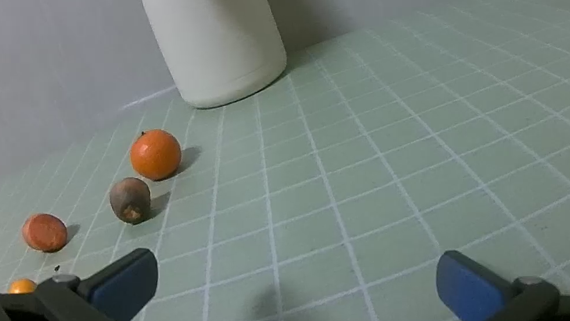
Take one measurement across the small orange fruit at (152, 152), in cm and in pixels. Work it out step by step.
Real span ~ 3.9 cm
Edge pixels: (136, 140), (176, 169)
Span in the image = sqrt((176 - 136)**2 + (169 - 140)**2) = 49 px
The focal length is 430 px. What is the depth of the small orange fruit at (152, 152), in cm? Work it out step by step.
Distance = focal length * real span / span in the image = 430 * 3.9 / 49 = 34.2 cm
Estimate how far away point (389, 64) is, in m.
0.392
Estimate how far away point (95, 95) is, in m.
0.562
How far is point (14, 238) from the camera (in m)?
0.337
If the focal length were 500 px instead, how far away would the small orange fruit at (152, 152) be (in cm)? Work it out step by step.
Distance = focal length * real span / span in the image = 500 * 3.9 / 49 = 39.8 cm
